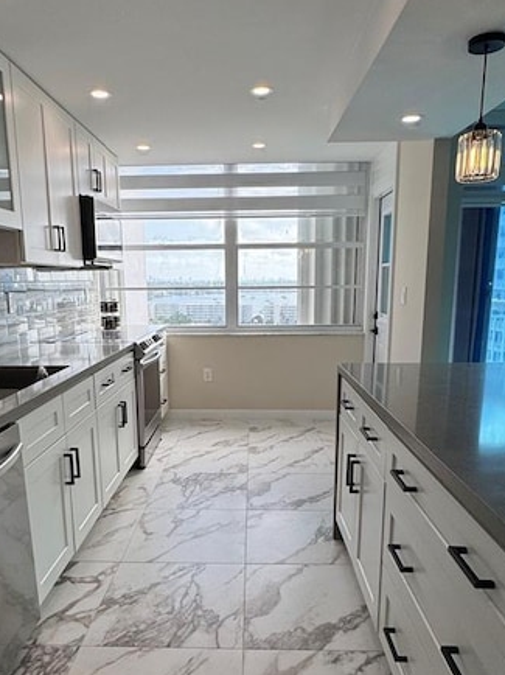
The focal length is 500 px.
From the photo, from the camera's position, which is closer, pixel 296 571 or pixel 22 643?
pixel 22 643

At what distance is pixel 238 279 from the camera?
5249mm

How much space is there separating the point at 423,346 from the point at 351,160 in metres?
2.18

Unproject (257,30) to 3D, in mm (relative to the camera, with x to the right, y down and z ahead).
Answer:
(10, -1349, 2405)

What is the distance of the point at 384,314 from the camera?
4.79m

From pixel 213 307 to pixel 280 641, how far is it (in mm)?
3811

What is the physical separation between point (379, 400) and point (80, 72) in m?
2.36

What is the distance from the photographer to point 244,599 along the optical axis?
2.12 metres

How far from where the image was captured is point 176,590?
218 centimetres

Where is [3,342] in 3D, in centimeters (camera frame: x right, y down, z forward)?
(-149, 5, 294)

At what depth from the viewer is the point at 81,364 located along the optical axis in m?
2.62

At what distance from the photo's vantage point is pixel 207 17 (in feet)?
7.50

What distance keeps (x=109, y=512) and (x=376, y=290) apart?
3.31 m

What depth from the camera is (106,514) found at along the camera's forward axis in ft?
9.71

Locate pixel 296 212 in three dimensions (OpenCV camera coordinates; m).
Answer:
(0.41, -1.19, 5.15)

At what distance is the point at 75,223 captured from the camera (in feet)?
11.4

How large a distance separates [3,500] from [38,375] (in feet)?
3.28

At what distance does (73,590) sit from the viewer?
217cm

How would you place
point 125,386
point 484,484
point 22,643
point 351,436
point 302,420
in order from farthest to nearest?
point 302,420 > point 125,386 > point 351,436 > point 22,643 > point 484,484

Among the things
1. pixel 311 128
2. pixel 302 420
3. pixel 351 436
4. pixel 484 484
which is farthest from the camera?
pixel 302 420

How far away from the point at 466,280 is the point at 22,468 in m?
3.46

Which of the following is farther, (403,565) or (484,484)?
(403,565)

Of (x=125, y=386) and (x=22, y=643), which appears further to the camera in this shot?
(x=125, y=386)
